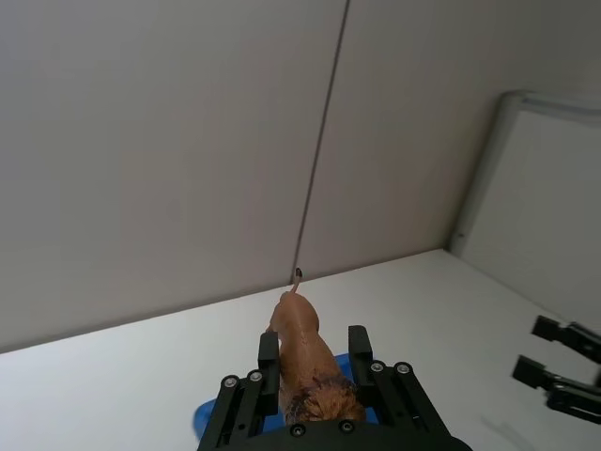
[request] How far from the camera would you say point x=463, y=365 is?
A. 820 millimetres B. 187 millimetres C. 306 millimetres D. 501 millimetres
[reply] D
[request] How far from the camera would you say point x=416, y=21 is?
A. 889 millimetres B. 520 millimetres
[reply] B
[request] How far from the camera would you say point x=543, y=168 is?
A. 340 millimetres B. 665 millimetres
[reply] B
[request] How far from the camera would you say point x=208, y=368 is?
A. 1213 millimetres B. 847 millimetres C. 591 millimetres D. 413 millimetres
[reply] D
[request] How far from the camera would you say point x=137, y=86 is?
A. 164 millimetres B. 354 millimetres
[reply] B
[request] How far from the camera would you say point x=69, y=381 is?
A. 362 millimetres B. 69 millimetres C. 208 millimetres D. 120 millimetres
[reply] A
